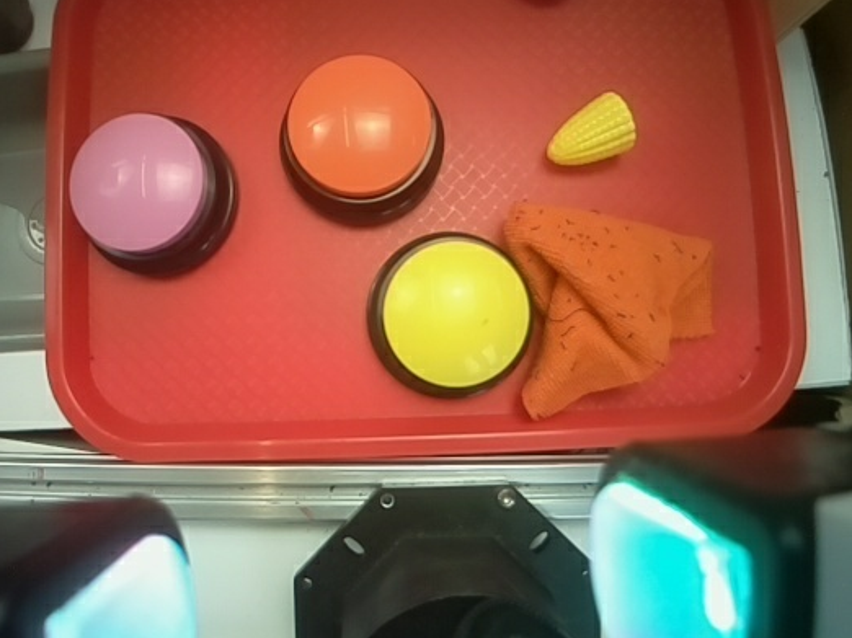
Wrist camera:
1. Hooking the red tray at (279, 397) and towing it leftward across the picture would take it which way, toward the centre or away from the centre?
away from the centre
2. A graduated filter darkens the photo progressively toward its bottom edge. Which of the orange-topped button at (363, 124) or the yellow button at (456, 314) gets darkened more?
the yellow button
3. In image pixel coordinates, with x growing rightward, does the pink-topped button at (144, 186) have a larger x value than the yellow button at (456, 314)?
no
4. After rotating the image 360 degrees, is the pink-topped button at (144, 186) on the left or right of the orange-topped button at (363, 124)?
left
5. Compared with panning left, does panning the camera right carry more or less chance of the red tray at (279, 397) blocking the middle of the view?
less
